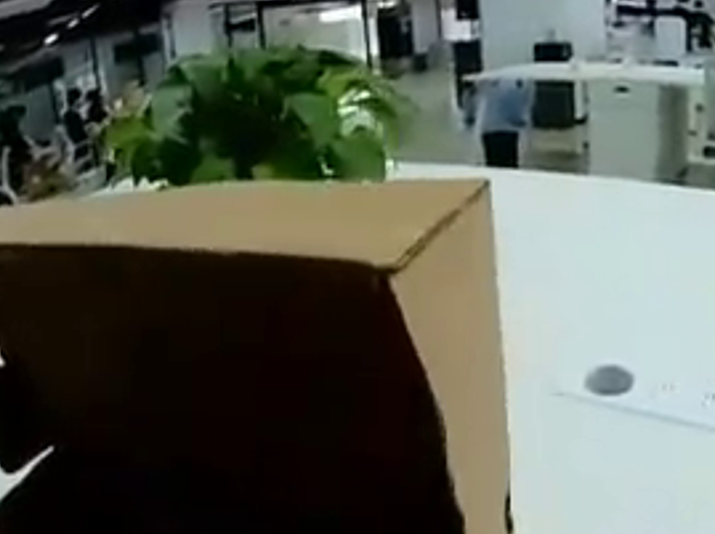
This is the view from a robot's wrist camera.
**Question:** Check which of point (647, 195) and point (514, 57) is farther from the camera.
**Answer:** Probably point (514, 57).

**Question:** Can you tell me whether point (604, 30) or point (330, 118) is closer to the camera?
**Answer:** That's point (330, 118).

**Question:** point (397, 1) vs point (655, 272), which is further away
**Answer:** Probably point (397, 1).

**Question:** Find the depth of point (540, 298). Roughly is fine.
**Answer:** I'd estimate 0.55 m.

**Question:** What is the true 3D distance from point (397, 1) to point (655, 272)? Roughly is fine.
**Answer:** Estimated: 5.65 m.

